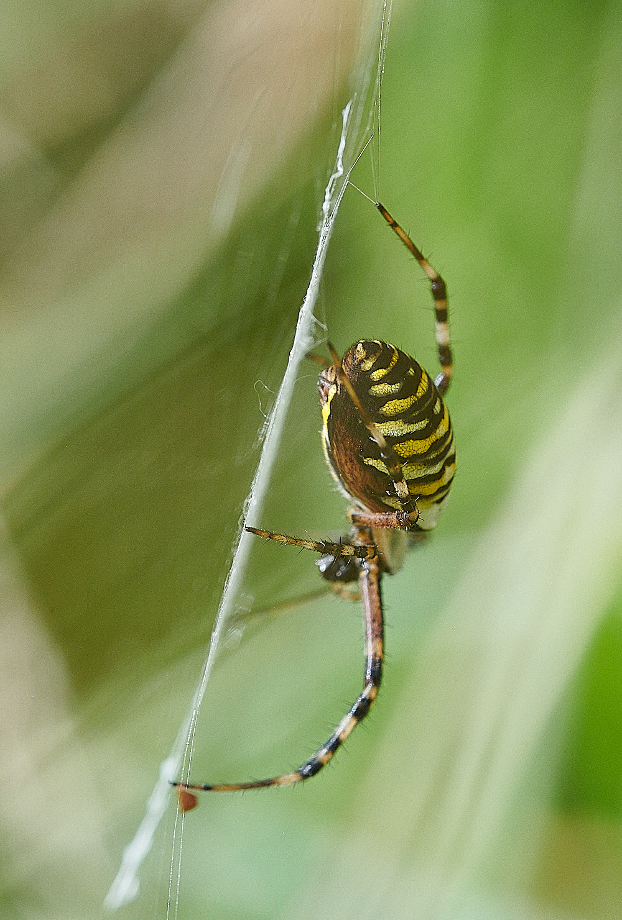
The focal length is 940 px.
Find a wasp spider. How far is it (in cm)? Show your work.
Position in the image: (380, 489)
Edge pixels: (306, 778), (421, 254)
Apparent size = sqrt((421 - 306)^2 + (778 - 254)^2) = 536 px
Real size ≈ 2.7 cm
Depth = focal length * real size / apparent size = 940 * 2.7 / 536 = 4.7 cm
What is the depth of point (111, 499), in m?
0.049
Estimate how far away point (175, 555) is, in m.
0.049
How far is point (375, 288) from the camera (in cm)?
6.5
